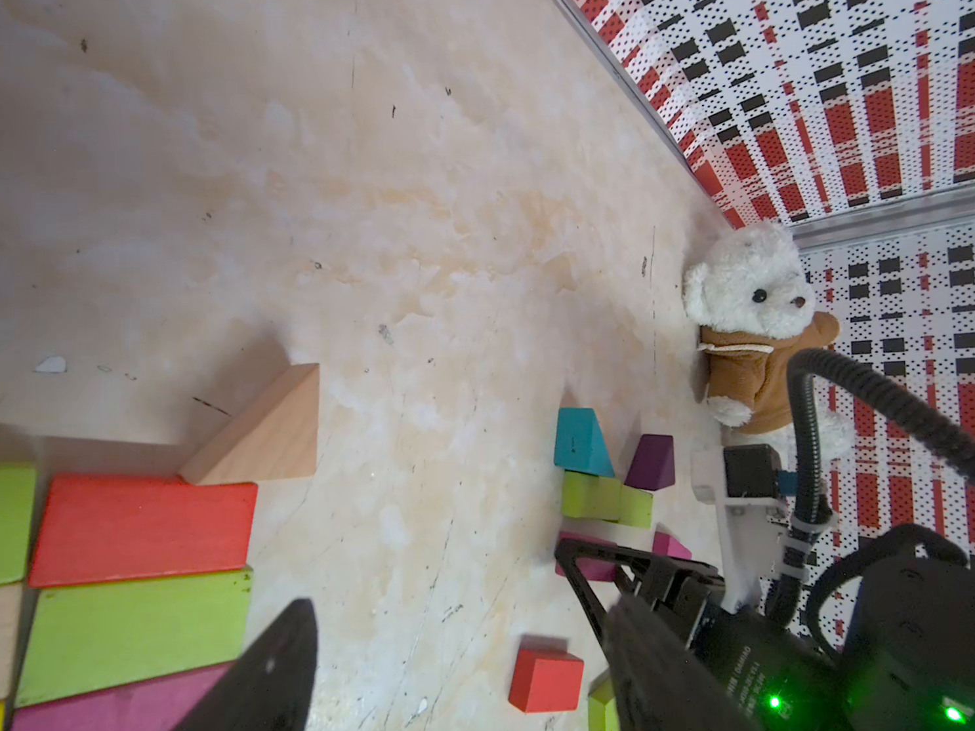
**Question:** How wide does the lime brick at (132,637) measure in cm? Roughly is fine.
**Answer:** 3cm

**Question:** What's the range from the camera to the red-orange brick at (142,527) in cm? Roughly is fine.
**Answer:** 14cm

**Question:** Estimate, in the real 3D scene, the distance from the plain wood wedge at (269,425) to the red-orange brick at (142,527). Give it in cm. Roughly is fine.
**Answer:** 5cm

